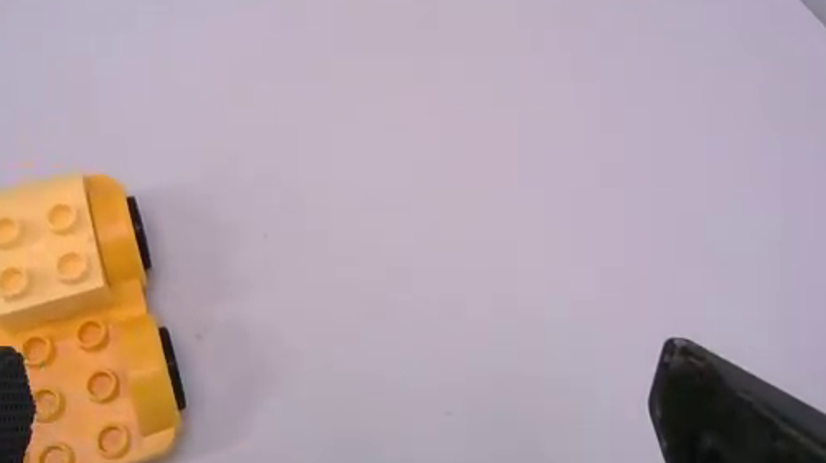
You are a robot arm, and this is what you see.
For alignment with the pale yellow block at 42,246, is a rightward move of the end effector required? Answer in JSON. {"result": false}
